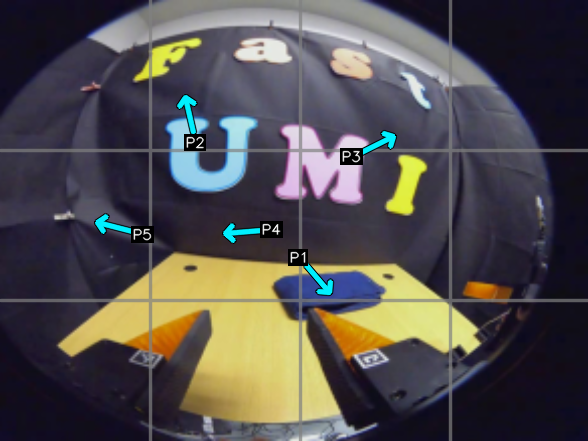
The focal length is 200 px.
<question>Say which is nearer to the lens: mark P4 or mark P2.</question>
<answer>Mark P2</answer>
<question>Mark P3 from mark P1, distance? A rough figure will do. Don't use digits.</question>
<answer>Seventy-three centimetres</answer>
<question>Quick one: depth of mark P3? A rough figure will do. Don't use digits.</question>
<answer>Sixty-seven centimetres</answer>
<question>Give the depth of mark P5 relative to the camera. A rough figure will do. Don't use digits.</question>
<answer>Fifty-two centimetres</answer>
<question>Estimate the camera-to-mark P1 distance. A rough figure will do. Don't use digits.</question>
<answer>Sixty centimetres</answer>
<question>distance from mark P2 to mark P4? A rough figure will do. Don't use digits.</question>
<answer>Sixty-four centimetres</answer>
